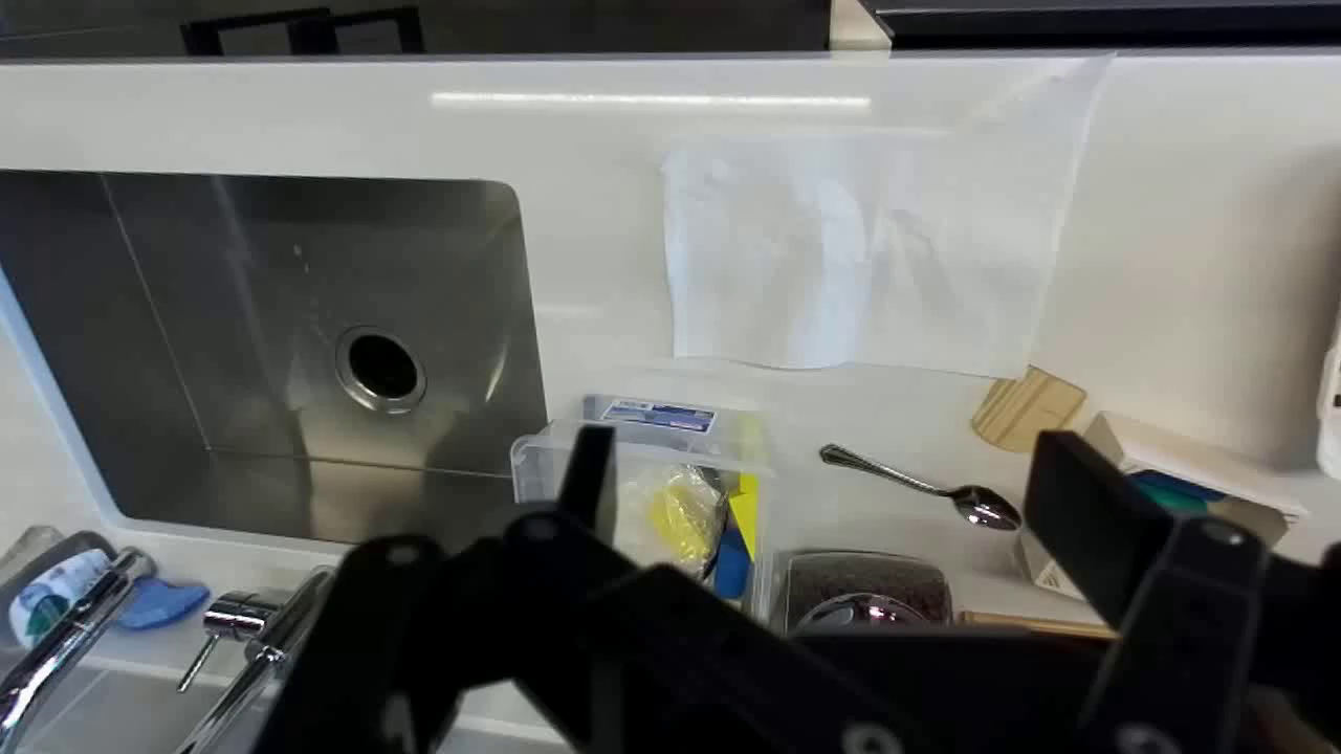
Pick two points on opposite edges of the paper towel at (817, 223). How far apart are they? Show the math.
Actual size ≈ 27.6 cm
Opposite edges: (666, 227), (1063, 217)
Apparent size = √((1063 − 666)² + (227 − 217)²) = 397 px
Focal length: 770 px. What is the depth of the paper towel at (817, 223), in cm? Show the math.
Distance from the camera = focal length × actual size ÷ apparent size = 770 × 27.6 ÷ 397 = 53.5 cm
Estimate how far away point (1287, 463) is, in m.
0.57
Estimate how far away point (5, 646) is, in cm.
91.3
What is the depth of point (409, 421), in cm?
81.9
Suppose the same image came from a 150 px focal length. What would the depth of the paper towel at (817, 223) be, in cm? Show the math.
Distance from the camera = focal length × actual size ÷ apparent size = 150 × 27.6 ÷ 397 = 10.4 cm
